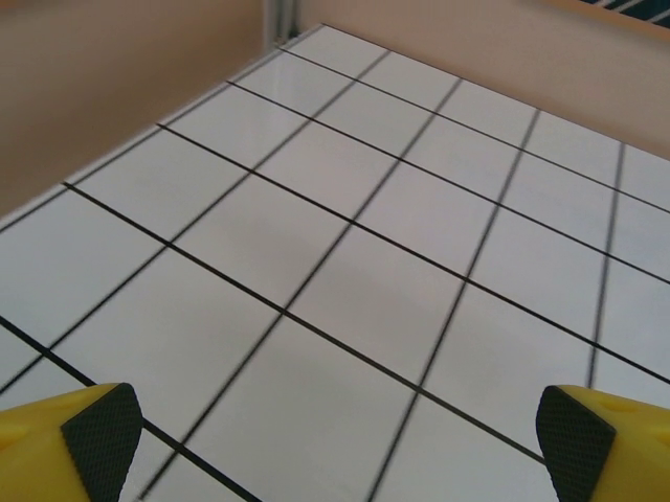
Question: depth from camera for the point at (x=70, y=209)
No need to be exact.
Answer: Approx. 0.31 meters.

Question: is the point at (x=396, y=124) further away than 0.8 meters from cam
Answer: No.

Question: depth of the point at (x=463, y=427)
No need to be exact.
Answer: Approx. 0.25 meters.

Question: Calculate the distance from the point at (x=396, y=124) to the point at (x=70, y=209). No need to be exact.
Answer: Approx. 0.31 meters.

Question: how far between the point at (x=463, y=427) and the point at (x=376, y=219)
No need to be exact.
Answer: Approx. 0.17 meters.

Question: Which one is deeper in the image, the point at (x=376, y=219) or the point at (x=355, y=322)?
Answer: The point at (x=376, y=219).

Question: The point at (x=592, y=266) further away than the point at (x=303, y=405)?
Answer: Yes.

